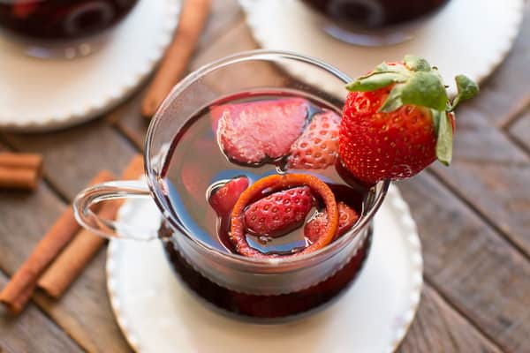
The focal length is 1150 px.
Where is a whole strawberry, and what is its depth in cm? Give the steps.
Location: (398, 121)
Endpoints: (345, 167), (462, 75)
Apparent span = sqrt((462 - 345)**2 + (167 - 75)**2) = 149 px
True span ~ 4.9 cm
Distance = focal length * true span / apparent span = 1150 * 4.9 / 149 = 37.8 cm
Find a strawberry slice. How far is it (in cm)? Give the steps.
Location: (259, 128)
Endpoints: (217, 137), (306, 117)
Apparent span = sqrt((306 - 217)**2 + (137 - 117)**2) = 91 px
True span ~ 3.4 cm
Distance = focal length * true span / apparent span = 1150 * 3.4 / 91 = 43.0 cm
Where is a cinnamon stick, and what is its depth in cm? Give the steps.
Location: (84, 244)
Endpoints: (49, 295), (142, 159)
Apparent span = sqrt((142 - 49)**2 + (295 - 159)**2) = 165 px
True span ~ 6.9 cm
Distance = focal length * true span / apparent span = 1150 * 6.9 / 165 = 48.1 cm
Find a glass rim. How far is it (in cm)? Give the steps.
Location: (160, 192)
Endpoints: (188, 74), (317, 256)
Apparent span = sqrt((317 - 188)**2 + (256 - 74)**2) = 223 px
True span ~ 8.0 cm
Distance = focal length * true span / apparent span = 1150 * 8.0 / 223 = 41.3 cm
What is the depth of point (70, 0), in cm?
48.8
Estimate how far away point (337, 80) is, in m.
0.430
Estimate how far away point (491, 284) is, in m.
0.479
